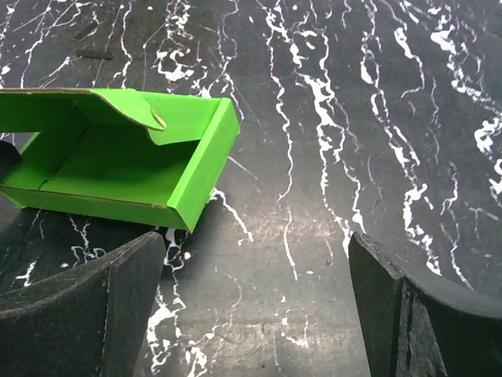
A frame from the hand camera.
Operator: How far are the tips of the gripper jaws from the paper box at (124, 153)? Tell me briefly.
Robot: 14.1 cm in a straight line.
